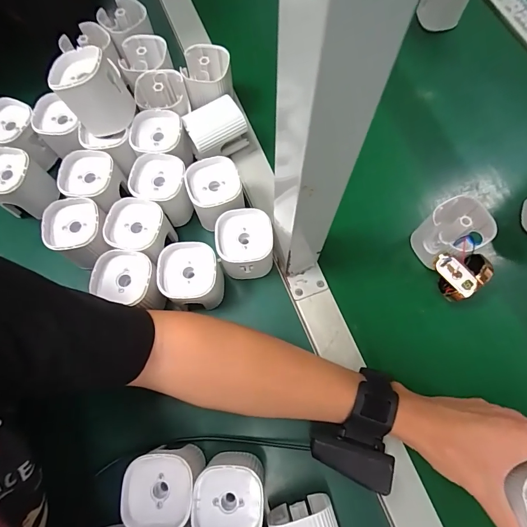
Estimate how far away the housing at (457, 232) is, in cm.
38.2
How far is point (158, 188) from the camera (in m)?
0.365
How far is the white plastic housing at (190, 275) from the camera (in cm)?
36.7
